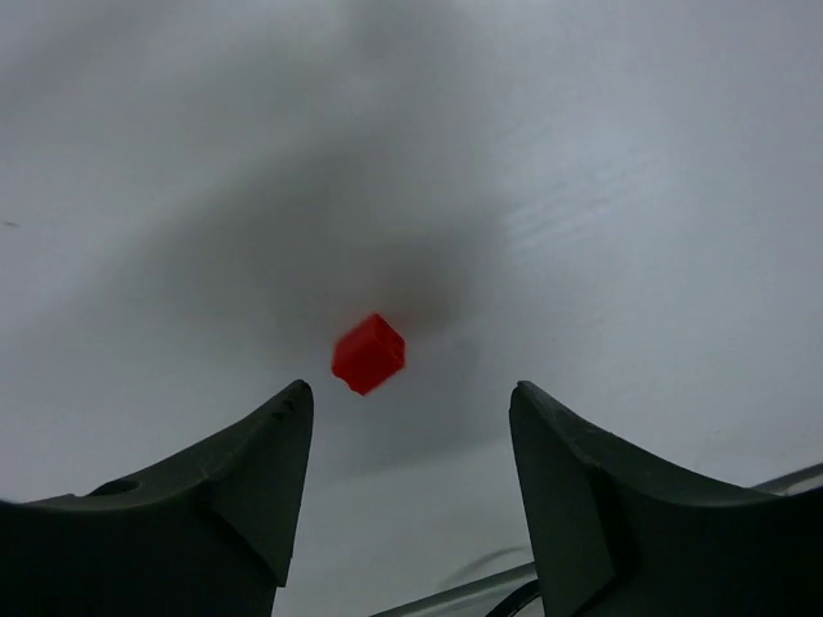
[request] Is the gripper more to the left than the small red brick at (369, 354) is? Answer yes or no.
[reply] no
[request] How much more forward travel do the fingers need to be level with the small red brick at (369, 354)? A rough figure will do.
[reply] 2 centimetres
